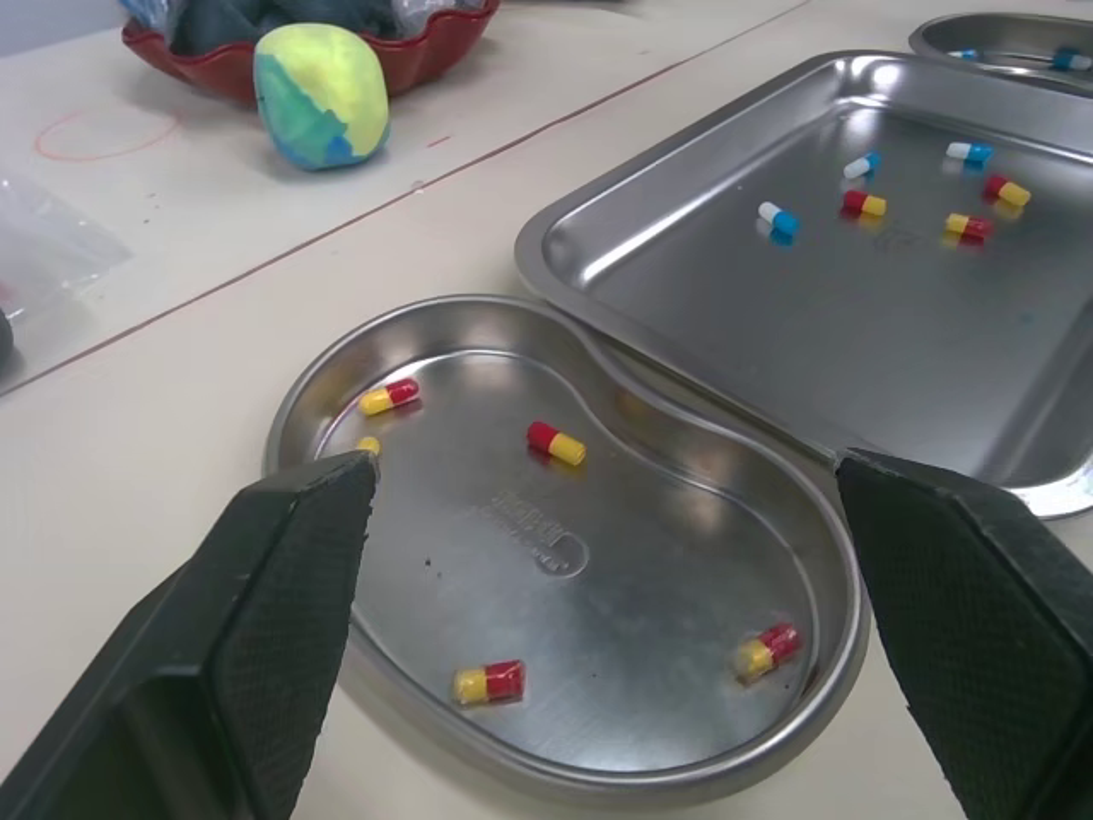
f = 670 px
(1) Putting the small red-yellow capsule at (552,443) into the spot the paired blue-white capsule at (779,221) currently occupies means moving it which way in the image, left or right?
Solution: Right.
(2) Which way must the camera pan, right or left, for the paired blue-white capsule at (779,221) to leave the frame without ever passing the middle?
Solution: Left.
